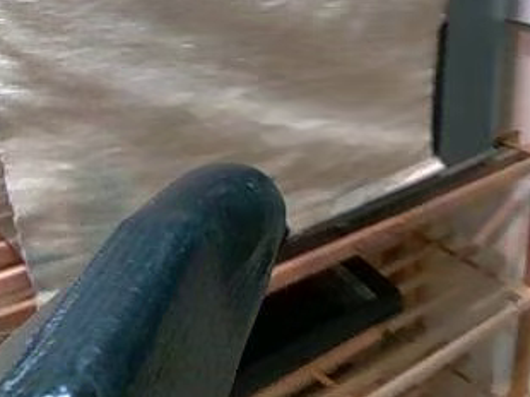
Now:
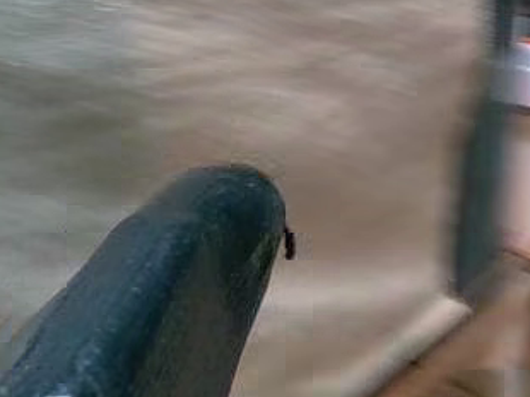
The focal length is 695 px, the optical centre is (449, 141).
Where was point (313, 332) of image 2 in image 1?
[313, 154]
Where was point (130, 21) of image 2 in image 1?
out of view
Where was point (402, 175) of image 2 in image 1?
[387, 51]
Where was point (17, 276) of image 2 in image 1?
[112, 67]
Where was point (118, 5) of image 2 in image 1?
out of view
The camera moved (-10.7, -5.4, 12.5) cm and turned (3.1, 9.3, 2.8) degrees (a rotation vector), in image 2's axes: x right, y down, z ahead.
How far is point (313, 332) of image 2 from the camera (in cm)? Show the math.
In image 1: (313, 154)
Lens distortion: small
With the camera's turn undone = (313, 154) rotated by (-3.1, -9.3, -2.8) degrees = (192, 203)
Shift in y = 203 - 332 = -129 px
Pixels from centre = 203 - 141 = 62 px
Depth = (focal length * move down - pixels from centre * move ahead) / shift = (695 * (-5.4) - 62 * 12.5) / (-129) = (-3753 - 775) / (-129) = -4528 / (-129) = 35.1 cm
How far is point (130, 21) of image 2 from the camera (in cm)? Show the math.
In image 1: out of view, so can't triangulate
Estimated depth: about 23.3 cm
